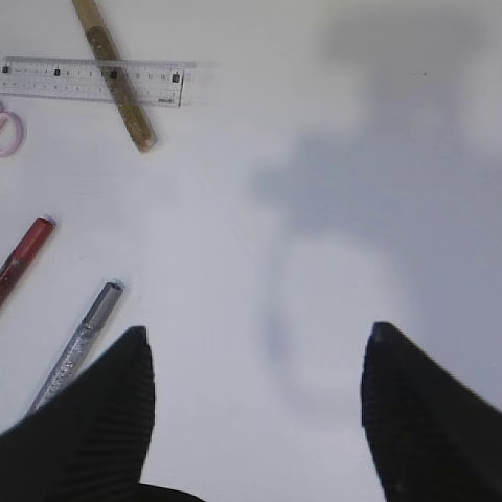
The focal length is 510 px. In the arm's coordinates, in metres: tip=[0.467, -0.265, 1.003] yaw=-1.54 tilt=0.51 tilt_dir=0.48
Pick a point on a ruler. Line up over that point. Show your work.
Ruler: pixel (160, 83)
Where the gripper would land: (326, 278)
Error right in the picture ≈ -0.115 m
Error up in the picture ≈ 0.135 m
Picture right, in the arm's axes = (cos(yaw), sin(yaw)) = (cos(-1.54), sin(-1.54)) = (0.031, -1.000)
Picture up, in the arm's axes = (-sin(yaw), cos(yaw)) = (1.000, 0.031)
Move = error right × picture right + error up × picture up = -0.115 × (0.031, -1.000) + 0.135 × (1.000, 0.031) = (0.131, 0.119) m
New position = tip + move = (0.467, -0.265) + (0.131, 0.119) = (0.598, -0.146) m
Distance to move = √(0.131² + 0.119²) = 0.177 m
Lined up before the move (within 0.02 m)? 0.177 ≥ 0.02, so no
